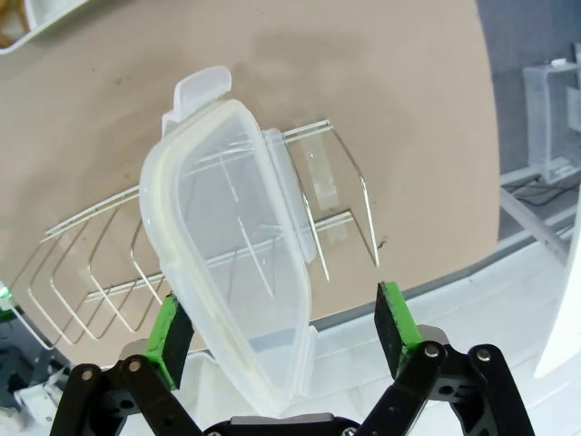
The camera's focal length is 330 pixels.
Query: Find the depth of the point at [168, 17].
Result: Around 0.202 metres.
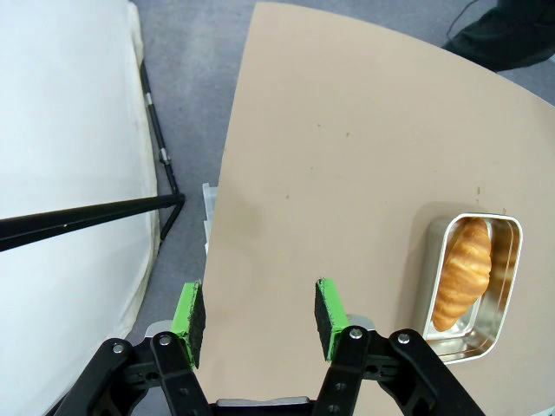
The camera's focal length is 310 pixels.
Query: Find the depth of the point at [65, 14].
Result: Around 0.645 metres.
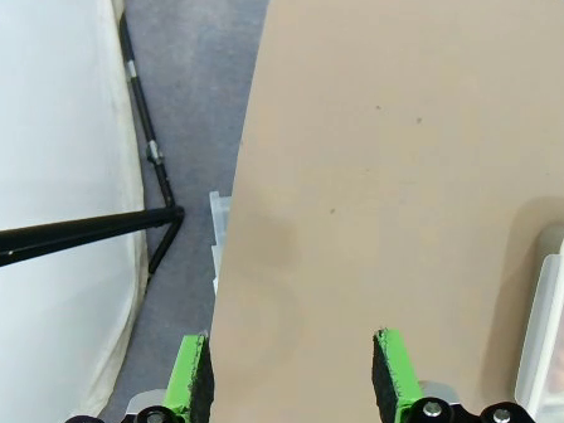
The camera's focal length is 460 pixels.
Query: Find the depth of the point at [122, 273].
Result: Around 1.216 metres.
